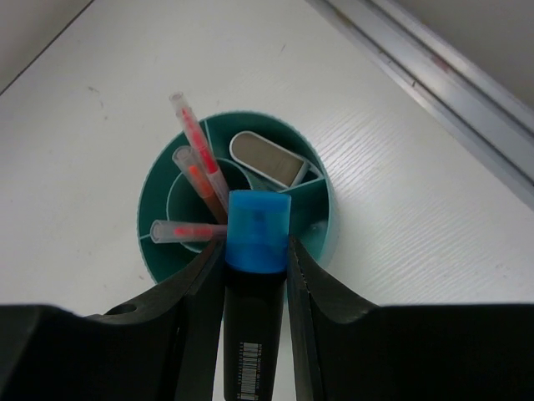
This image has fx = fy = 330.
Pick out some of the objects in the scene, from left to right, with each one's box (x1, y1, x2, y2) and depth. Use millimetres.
- green round pen holder: [138, 112, 339, 282]; 271 mm
- clear pen with red grip: [150, 220, 227, 244]; 194 mm
- clear pen with red grip: [169, 93, 229, 213]; 186 mm

